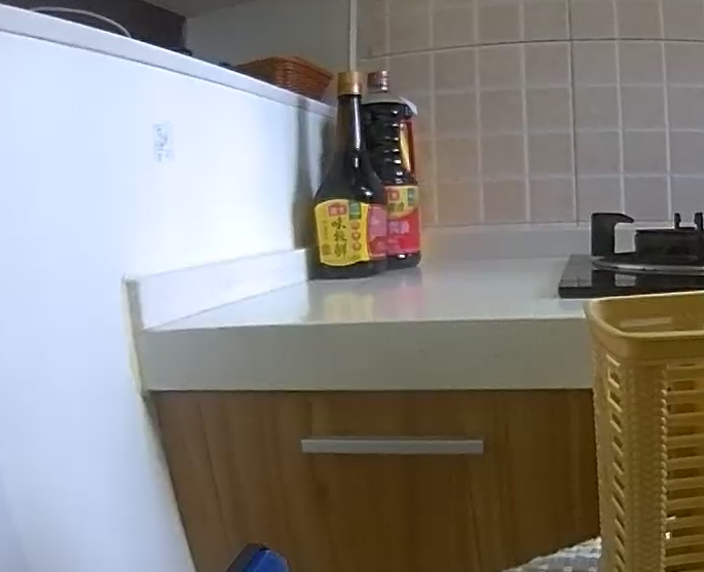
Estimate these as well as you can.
Of the spot at (513, 90) and the spot at (302, 345), the one in front from the camera's view is the spot at (302, 345).
Of the spot at (421, 163) and the spot at (246, 435), the one in front from the camera's view is the spot at (246, 435).
Of the spot at (564, 515) and the spot at (140, 553), the one in front from the camera's view is the spot at (564, 515).
A straight line from the spot at (246, 435) to the spot at (564, 515) would be 10 inches long.
